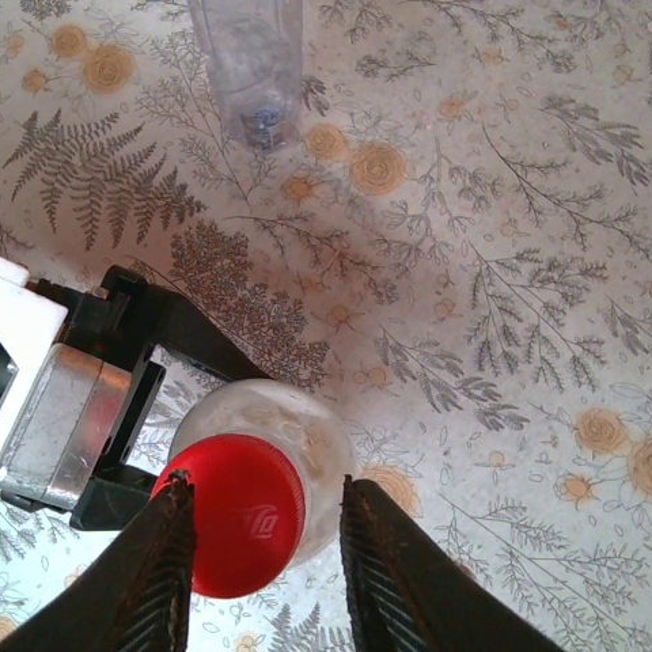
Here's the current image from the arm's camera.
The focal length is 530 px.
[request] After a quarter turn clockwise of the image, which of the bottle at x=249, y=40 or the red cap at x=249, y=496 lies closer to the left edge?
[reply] The red cap.
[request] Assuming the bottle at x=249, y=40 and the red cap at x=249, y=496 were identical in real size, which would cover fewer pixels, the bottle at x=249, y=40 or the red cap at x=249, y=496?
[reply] The bottle.
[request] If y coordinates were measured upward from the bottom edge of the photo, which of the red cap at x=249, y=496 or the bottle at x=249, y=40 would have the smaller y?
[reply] The red cap.
